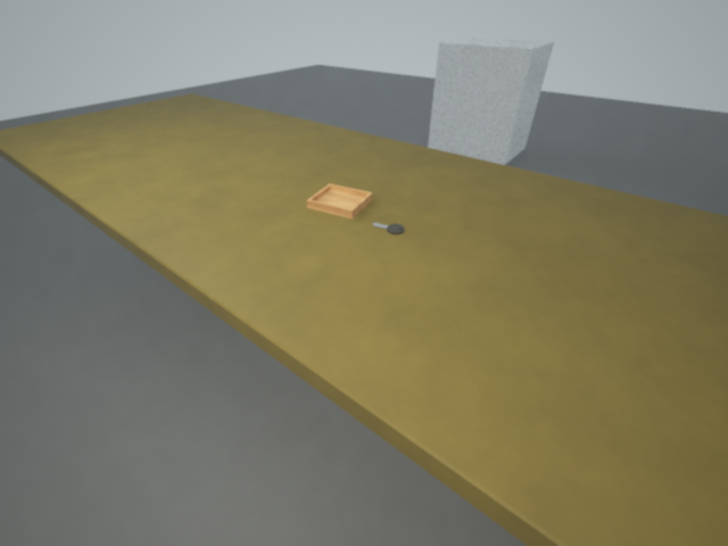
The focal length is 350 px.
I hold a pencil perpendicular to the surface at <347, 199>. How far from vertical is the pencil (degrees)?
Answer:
roughly 1 deg
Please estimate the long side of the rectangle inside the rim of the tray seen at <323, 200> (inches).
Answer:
roughly 2.6 in
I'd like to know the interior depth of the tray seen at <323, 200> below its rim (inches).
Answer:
roughly 0.3 in
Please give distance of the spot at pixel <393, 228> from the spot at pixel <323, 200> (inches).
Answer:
roughly 5.0 in
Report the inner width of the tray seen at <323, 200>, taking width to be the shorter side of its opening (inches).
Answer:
roughly 2.3 in
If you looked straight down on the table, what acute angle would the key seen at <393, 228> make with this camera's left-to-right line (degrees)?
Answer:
roughly 15 deg
